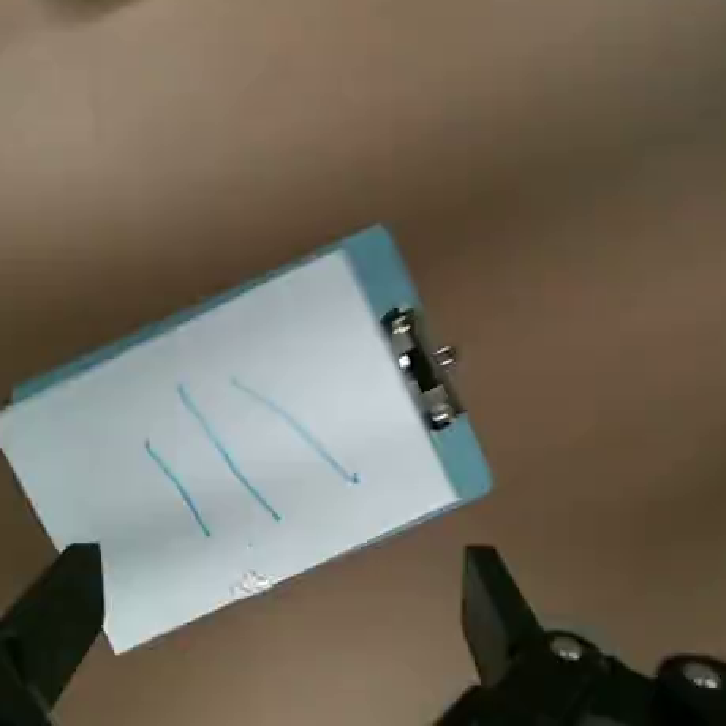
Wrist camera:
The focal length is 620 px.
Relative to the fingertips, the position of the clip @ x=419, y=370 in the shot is higher.
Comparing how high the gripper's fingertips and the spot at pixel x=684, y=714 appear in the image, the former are higher.
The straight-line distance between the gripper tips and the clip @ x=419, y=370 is 32.2 cm.
